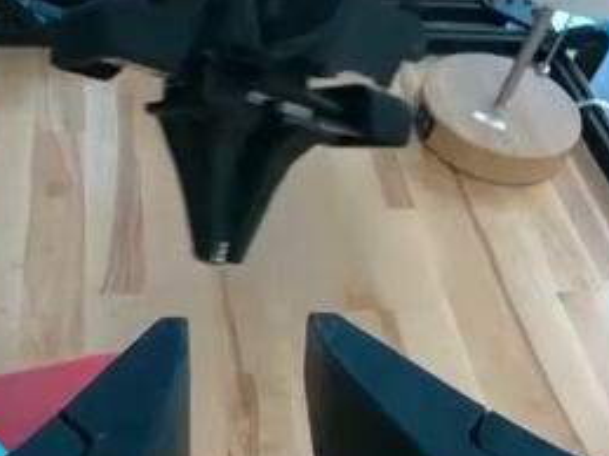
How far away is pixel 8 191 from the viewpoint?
566mm

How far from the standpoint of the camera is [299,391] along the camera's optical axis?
508mm

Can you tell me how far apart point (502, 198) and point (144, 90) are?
32.0cm

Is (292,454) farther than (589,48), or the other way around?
(589,48)

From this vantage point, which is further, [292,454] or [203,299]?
[203,299]

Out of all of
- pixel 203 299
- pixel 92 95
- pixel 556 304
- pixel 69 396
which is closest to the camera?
pixel 69 396

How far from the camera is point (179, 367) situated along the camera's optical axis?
88mm

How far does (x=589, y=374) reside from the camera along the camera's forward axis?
0.566 m

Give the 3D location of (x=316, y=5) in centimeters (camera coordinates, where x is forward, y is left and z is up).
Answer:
(32.5, -0.4, 9.3)

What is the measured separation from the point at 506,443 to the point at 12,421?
0.434 metres

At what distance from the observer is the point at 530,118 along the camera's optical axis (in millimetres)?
696

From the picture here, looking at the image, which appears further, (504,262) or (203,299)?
(504,262)

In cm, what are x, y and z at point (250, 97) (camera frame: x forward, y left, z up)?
(34.8, 2.5, 5.9)

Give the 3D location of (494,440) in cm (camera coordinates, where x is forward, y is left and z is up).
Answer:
(7.2, -1.7, -1.9)

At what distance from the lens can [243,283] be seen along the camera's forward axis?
1.821 ft

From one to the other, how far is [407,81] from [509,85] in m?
0.102

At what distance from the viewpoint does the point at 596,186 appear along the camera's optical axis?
702 mm

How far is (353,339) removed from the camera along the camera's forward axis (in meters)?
0.097

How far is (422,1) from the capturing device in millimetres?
822

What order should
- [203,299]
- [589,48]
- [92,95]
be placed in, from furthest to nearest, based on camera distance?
[589,48]
[92,95]
[203,299]

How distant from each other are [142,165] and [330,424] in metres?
0.541

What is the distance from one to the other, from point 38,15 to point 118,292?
0.300 meters

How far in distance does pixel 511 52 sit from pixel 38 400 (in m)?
0.578
